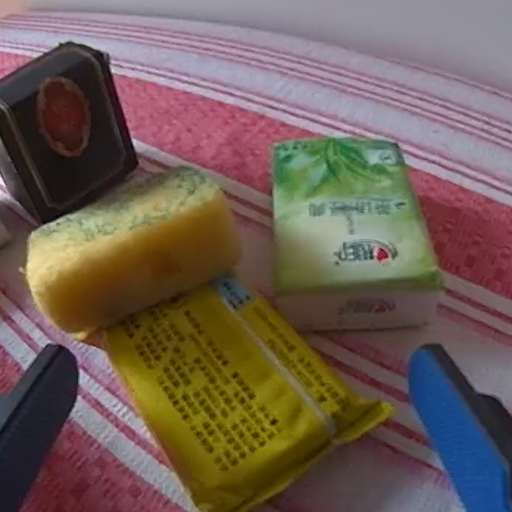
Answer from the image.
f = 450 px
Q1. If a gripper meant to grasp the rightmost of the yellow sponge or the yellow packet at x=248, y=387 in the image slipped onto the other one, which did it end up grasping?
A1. The yellow sponge

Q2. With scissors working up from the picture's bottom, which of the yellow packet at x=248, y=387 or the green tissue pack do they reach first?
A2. The yellow packet

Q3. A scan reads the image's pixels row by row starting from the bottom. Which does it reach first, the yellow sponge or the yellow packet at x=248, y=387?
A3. The yellow packet

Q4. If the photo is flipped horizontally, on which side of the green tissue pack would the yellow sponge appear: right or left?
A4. Right

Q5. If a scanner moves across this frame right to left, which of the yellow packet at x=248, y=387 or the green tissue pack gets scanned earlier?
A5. The green tissue pack

